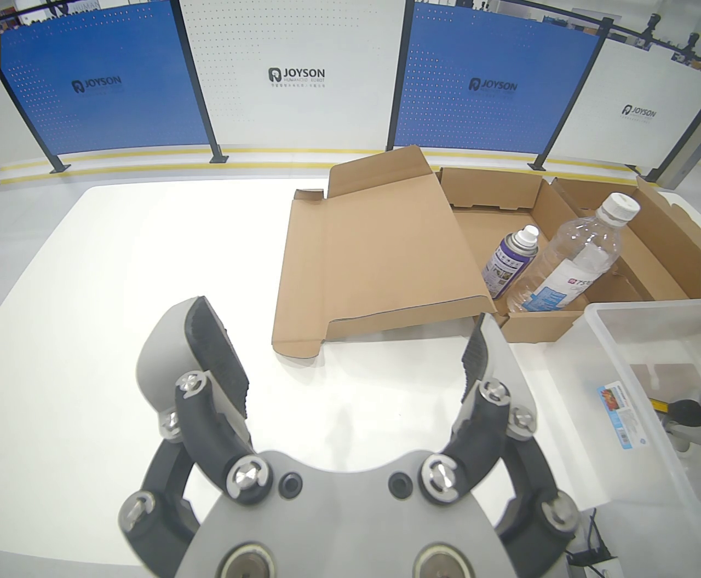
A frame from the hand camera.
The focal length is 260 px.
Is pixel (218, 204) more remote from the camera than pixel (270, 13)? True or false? False.
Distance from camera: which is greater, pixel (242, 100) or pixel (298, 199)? Pixel (242, 100).
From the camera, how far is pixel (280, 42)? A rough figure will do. 1.6 m.
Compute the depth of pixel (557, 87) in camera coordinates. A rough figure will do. 1.8 m.
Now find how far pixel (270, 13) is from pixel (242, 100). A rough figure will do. 0.6 m.
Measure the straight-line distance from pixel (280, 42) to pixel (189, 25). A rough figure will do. 0.6 m.
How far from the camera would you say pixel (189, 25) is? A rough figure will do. 1.5 m.
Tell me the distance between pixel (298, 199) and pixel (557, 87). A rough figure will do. 2.6 m.
